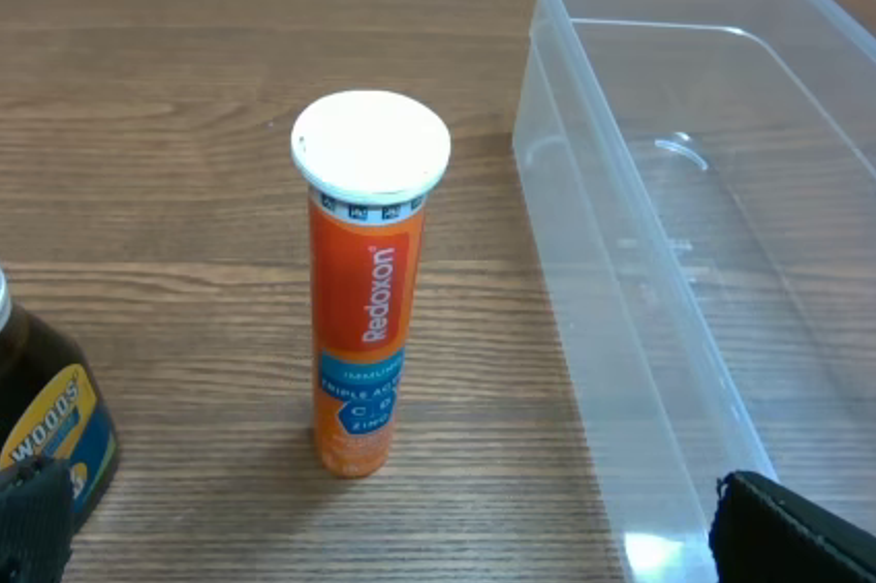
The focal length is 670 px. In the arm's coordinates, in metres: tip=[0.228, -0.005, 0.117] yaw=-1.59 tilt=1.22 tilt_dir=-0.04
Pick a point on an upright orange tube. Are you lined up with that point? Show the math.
Upright orange tube: at (372, 278)
Spot straight below the gripper: below the image
Offset right in the image ~ -0.001 m
Offset up in the image ~ 0.060 m
Image right, in the arm's axes = (cos(yaw), sin(yaw)) = (cos(-1.59), sin(-1.59)) = (-0.019, -1.000)
Image up, in the arm's axes = (-sin(yaw), cos(yaw)) = (1.000, -0.019)
Move = offset right * image right + offset up * image up = -0.001 * (-0.019, -1.000) + 0.060 * (1.000, -0.019) = (0.060, 0.000) m
New position = tip + move = (0.228, -0.005) + (0.060, 0.000) = (0.288, -0.005) m
Length of the move = sqrt(0.060**2 + 0.000**2) = 0.060 m
Lined up (within 0.02 m)? 0.060 >= 0.02, so no
